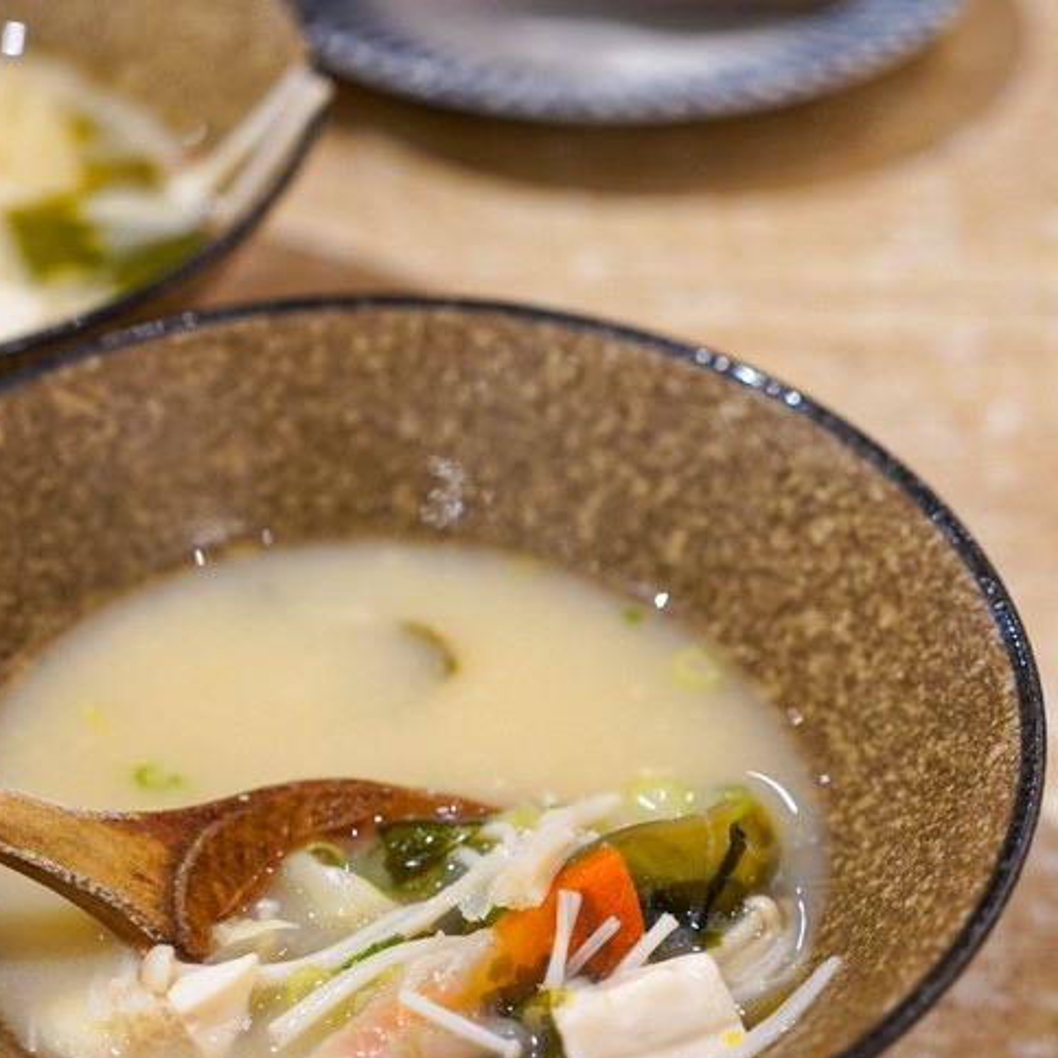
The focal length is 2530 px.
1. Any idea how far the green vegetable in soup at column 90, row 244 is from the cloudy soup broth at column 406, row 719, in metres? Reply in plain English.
The vector from the green vegetable in soup at column 90, row 244 to the cloudy soup broth at column 406, row 719 has a length of 0.125 metres.
